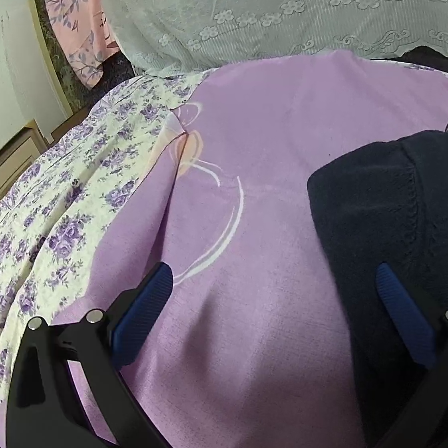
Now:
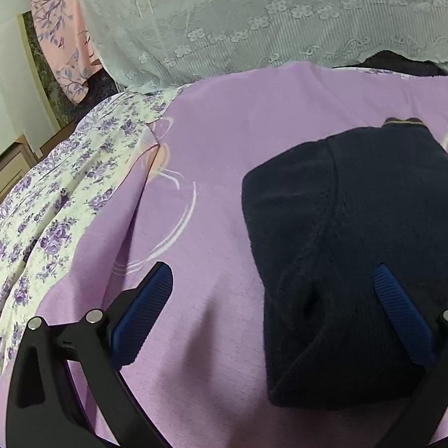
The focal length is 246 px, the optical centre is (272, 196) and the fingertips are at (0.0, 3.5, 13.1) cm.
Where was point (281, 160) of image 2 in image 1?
[351, 160]
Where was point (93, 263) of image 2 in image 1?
[114, 277]
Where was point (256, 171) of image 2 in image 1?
[323, 172]
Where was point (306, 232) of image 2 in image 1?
[398, 246]
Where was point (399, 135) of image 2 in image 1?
out of view
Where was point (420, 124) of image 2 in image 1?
out of view
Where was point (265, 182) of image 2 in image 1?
[338, 185]
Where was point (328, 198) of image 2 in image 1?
[418, 209]
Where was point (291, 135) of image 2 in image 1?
[342, 129]
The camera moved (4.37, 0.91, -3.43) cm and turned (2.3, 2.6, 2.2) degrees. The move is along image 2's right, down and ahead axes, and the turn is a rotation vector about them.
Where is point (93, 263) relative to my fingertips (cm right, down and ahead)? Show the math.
Match in image 1: (114, 277)
Lens distortion: noticeable, but triangulation still works here
Corrected for the turn = (114, 277) rotated by (-2.3, -2.6, -2.2) degrees = (99, 297)
Parallax in y = 297 - 263 = 34 px
Pixels from centre = 297 - 196 = 101 px
Depth = (focal length * move down - pixels from centre * move ahead) / parallax = (246 * 0.91 - 101 * (-3.43)) / 34 = (223.86 - (-346.43)) / 34 = 570.29 / 34 = 16.8 cm
Right of the camera: about -15.8 cm
Down from the camera: about 5.9 cm
Offset = (right, down, depth) - fingertips = (-15.8, 5.9, 16.8) - (0.0, 3.5, 13.1) = (-15.8, 2.4, 3.7) cm
Between the fingers? no
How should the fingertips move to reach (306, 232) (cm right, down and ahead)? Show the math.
Match in image 1: (398, 246)
Lens distortion: too large to triangulate
Depth: about 13.9 cm
Right of the camera = (x - centre x) * depth / focal length = (306 - 272) * 13.9 / 246 = 1.9 cm
Down from the camera = (y - centre y) * depth / focal length = (232 - 196) * 13.9 / 246 = 2.0 cm
Offset = (right, down, depth) - fingertips = (1.9, 2.0, 13.9) - (0.0, 3.5, 13.1) = (1.9, -1.5, 0.8) cm
Between the fingers? maybe
